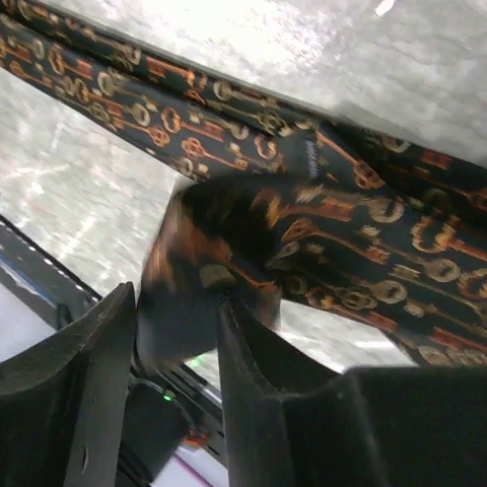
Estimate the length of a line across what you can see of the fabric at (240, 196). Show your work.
Real size ≈ 10.8 cm
Endpoints: (180, 360), (277, 99)
Size in pixels = sqrt((277 - 180)^2 + (360 - 99)^2) = 278 px
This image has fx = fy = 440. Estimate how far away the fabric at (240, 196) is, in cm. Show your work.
Distance from the camera = focal length * real size / size in pixels = 440 * 10.8 / 278 = 17.1 cm
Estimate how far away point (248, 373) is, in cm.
7.8
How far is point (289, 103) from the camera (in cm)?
17.2
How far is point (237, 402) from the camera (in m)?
0.09
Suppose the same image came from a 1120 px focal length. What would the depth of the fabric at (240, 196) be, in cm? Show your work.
Distance from the camera = focal length * real size / size in pixels = 1120 * 10.8 / 278 = 43.5 cm
